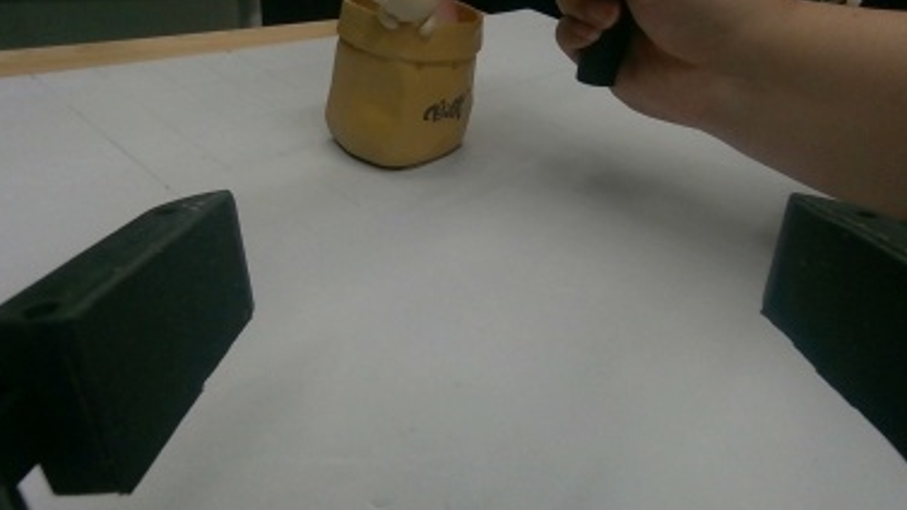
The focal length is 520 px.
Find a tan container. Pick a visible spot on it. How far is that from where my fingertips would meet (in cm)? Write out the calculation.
Where the fingertips would meet: at (504, 220), depth ≈ 10.8 cm
Tan container: at (400, 92), depth ≈ 26.3 cm
Ahead = object depth - fingertip depth = 26.3 - 10.8 = 15.5 cm
Right of the fingertips ≈ -4.6 cm
Down from the fingertips ≈ -7.2 cm
Straight-line distance = √(ahead² + right² + down²) = √(15.5² + (-4.6)² + (-7.2)²) = 17.7 cm
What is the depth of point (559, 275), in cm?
23.8
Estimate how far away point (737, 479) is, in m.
0.168
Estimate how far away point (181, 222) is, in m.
0.071
